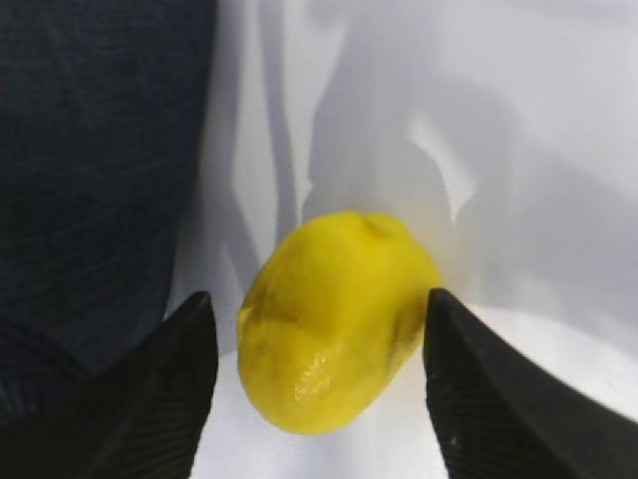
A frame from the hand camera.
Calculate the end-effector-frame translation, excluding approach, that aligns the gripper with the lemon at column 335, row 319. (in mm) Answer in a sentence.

5 millimetres to the right and 1 millimetre up should do it.

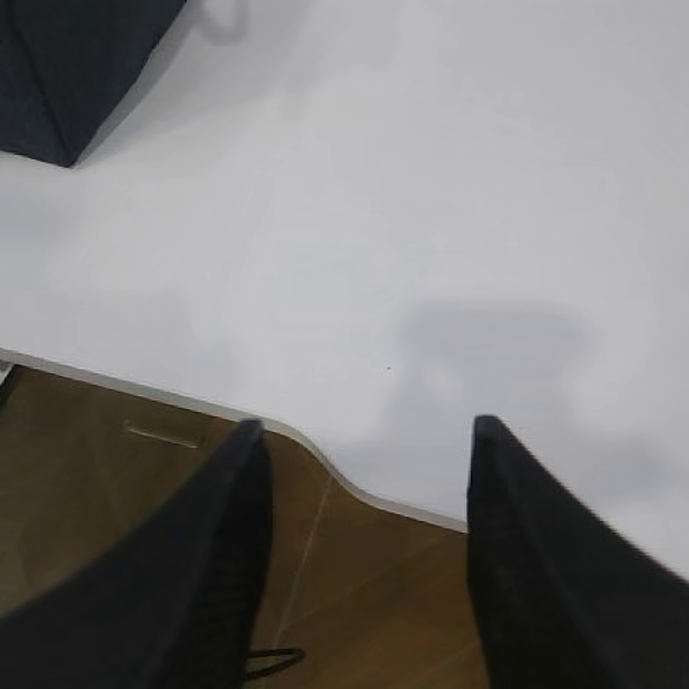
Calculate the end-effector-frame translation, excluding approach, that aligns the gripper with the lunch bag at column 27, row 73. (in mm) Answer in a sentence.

180 millimetres to the left and 34 millimetres up should do it.

